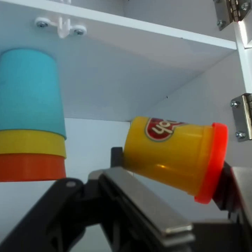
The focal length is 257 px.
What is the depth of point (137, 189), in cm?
10.2
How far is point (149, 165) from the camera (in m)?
0.15
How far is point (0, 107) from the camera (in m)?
0.22
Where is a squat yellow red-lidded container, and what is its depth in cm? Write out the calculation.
Position in the image: (171, 152)
Endpoints: (126, 139), (222, 166)
Apparent size = sqrt((222 - 126)^2 + (166 - 139)^2) = 100 px
Actual size: about 5.7 cm
Depth = focal length * actual size / apparent size = 257 * 5.7 / 100 = 14.6 cm
